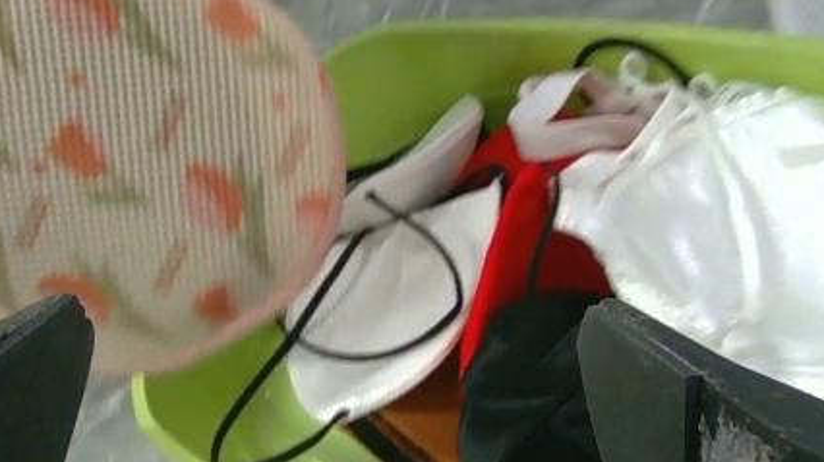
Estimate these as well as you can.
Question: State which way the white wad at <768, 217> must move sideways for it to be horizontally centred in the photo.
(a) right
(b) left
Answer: b

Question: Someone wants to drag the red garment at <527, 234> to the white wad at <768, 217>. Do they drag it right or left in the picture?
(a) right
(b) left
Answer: a

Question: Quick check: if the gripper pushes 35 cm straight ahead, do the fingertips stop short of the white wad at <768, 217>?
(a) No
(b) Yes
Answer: a

